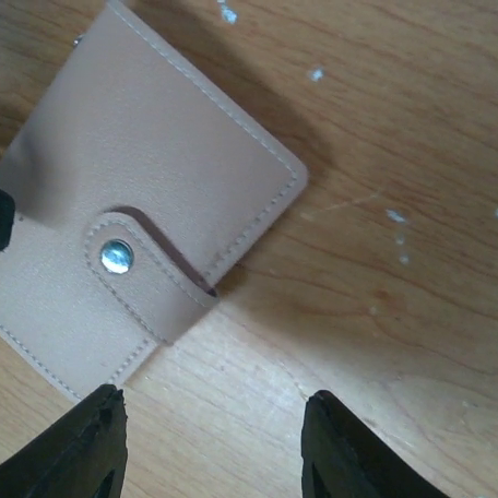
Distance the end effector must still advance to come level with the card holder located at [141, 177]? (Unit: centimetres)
4.6cm
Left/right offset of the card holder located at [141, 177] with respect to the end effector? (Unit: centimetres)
2.2cm to the left
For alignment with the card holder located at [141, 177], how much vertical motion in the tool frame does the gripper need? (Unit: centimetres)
3.8cm up
